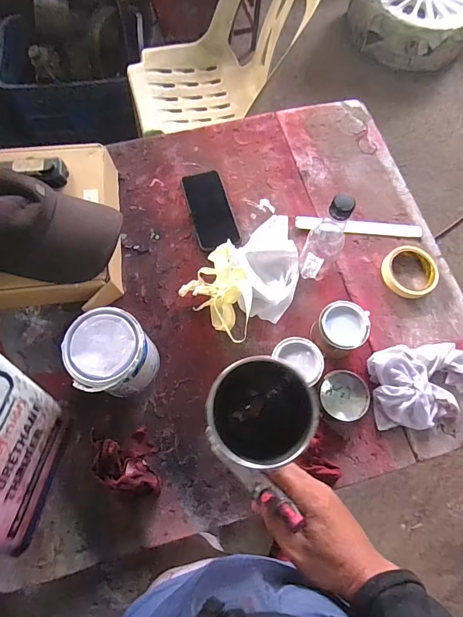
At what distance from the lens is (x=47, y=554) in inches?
20.38

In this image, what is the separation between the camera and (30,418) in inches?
15.89

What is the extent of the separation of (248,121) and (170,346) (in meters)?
0.497

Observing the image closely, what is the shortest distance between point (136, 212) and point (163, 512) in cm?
50.4

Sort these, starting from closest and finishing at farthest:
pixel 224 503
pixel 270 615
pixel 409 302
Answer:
pixel 270 615, pixel 224 503, pixel 409 302

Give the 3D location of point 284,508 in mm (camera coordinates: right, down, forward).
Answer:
(45, 172, 323)

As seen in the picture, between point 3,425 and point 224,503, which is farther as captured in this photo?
point 224,503

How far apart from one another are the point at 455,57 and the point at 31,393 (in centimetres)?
215.4

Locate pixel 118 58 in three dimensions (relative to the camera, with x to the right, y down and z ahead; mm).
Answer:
(-384, -847, 1274)

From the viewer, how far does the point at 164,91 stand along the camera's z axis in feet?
3.821

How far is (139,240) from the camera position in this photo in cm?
68.1

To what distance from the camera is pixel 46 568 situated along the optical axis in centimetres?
50.5

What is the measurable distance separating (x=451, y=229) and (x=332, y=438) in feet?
4.283

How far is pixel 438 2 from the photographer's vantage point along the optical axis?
5.783 feet

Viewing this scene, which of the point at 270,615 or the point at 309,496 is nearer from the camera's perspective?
the point at 270,615

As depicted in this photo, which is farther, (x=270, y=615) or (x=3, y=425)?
(x=3, y=425)

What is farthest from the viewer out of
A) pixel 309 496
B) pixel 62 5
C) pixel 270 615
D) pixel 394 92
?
pixel 394 92

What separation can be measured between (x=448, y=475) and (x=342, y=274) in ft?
2.928

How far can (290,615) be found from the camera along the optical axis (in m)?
0.285

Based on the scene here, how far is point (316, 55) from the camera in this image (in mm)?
1844

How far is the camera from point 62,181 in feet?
2.059

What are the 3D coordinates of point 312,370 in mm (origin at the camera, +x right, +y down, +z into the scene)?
(118, 90, 547)

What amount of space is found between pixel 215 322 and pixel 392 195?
44.2cm
